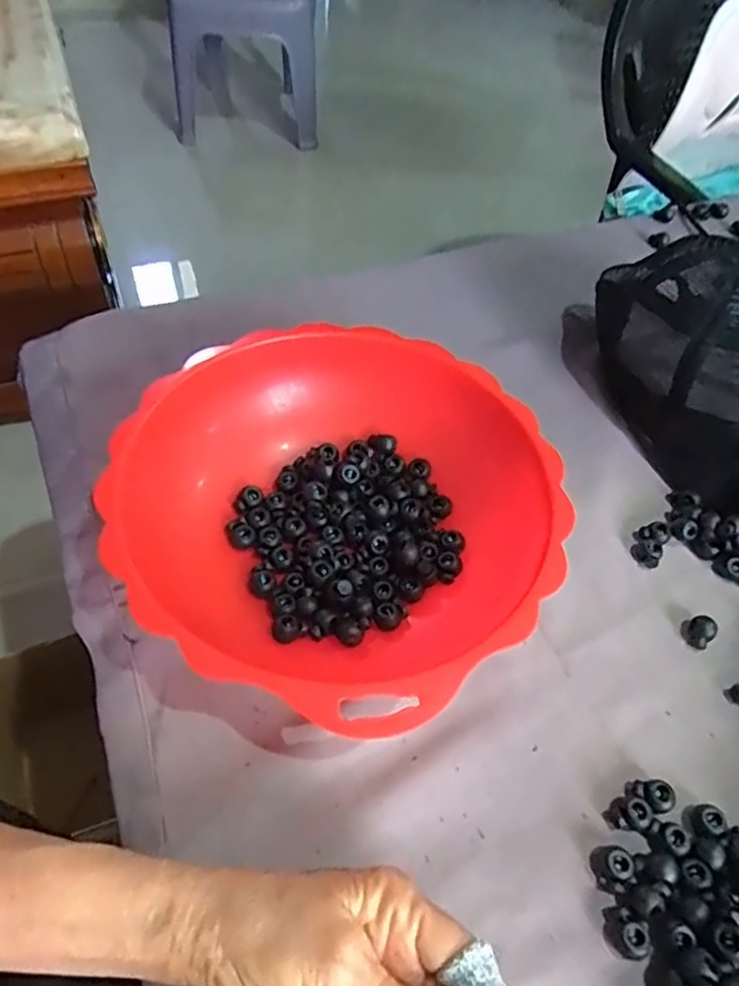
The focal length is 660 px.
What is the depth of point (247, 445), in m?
0.34
